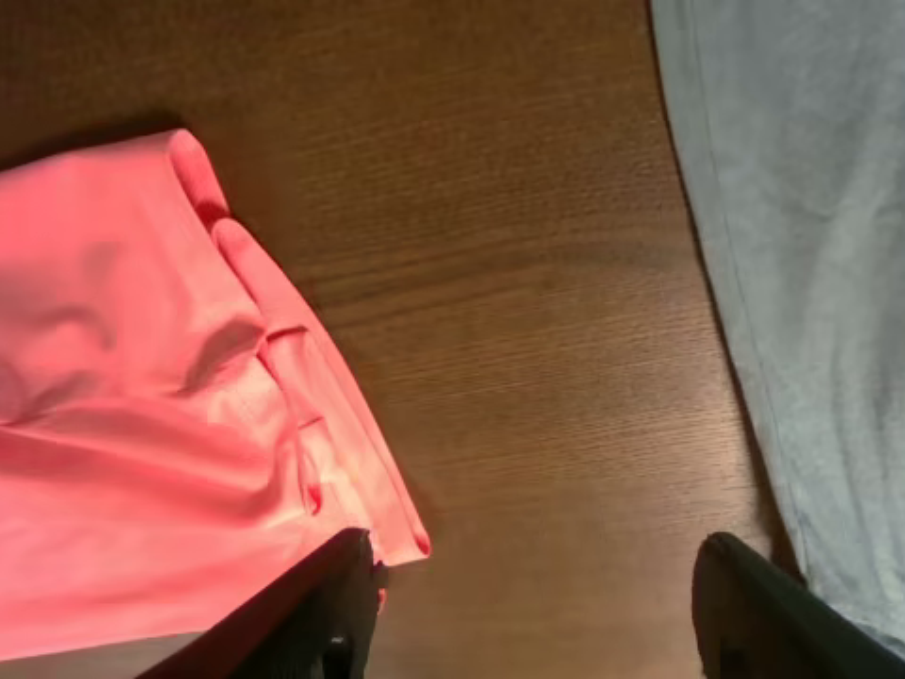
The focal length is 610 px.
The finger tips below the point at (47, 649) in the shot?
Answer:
No.
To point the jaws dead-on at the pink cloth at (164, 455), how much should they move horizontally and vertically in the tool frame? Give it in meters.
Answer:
0.146 meters left, 0.071 meters down.
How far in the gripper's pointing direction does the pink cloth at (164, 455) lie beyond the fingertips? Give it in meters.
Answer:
0.126 meters.
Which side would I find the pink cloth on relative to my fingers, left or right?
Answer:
Left.
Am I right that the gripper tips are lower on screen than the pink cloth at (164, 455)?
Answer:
Yes.
